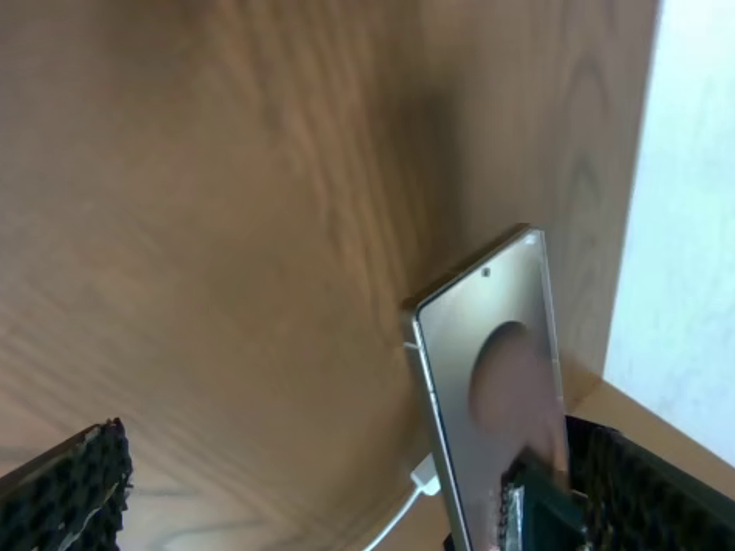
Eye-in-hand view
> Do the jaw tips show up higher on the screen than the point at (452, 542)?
yes
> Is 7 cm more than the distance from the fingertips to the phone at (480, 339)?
no
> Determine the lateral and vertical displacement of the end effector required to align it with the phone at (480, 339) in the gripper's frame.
right 4.1 cm, down 2.8 cm
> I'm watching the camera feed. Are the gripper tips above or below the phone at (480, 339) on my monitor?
below
